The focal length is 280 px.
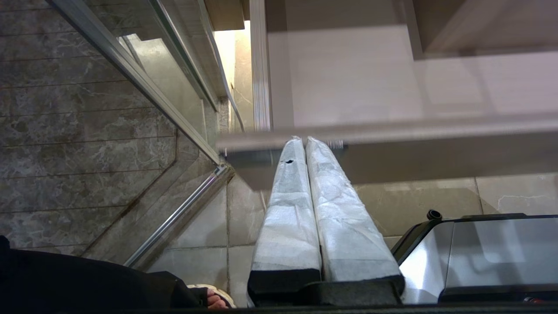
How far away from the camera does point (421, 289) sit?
34.3cm

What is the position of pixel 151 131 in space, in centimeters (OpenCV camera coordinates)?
(-26.8, -6.1, 61.6)

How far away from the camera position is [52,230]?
548 mm

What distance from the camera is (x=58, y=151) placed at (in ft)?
1.952

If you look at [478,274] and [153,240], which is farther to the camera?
[153,240]

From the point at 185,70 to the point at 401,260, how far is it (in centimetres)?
41.5

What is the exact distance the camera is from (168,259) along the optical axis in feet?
1.822

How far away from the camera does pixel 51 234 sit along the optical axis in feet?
1.789

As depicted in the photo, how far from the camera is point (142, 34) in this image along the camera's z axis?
0.305 m

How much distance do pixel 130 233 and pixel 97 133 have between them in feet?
0.766

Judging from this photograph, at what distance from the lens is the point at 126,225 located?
552 mm

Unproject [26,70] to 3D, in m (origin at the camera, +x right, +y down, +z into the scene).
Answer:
(-0.566, -0.202, 0.648)

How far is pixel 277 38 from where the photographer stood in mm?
420

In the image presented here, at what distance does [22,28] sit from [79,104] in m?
0.255

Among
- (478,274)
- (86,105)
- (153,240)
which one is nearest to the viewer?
(478,274)

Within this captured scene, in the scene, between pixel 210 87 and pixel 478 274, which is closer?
pixel 478 274

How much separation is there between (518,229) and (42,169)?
829 mm

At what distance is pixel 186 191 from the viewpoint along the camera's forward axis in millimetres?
569

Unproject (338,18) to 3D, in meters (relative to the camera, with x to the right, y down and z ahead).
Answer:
(0.097, -0.212, 0.424)

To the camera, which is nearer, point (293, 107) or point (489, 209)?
point (293, 107)

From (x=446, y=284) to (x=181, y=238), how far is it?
18.08 inches

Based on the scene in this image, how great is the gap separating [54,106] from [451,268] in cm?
80.2

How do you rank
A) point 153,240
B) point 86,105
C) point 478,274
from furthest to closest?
point 86,105, point 153,240, point 478,274
